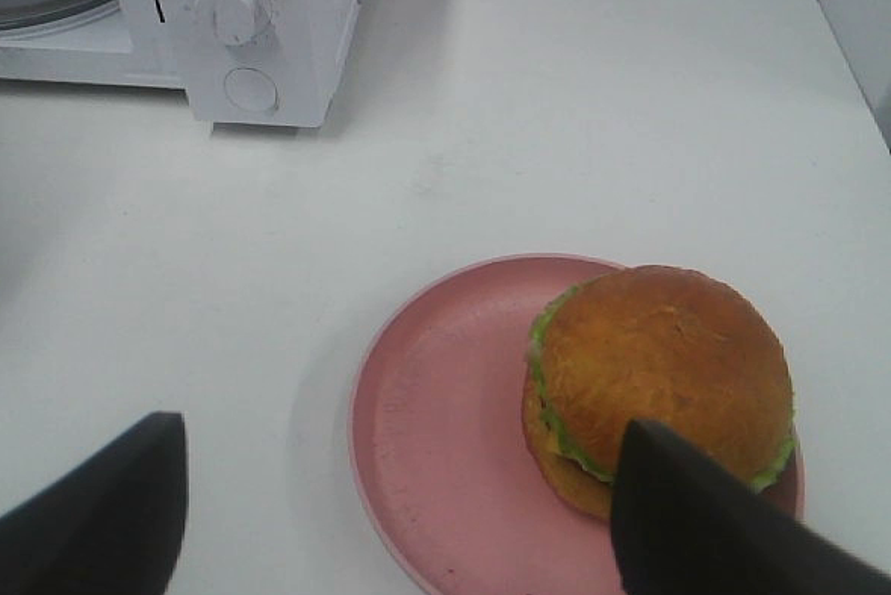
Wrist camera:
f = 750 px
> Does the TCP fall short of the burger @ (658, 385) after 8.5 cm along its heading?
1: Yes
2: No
1
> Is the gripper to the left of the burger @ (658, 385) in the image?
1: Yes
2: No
1
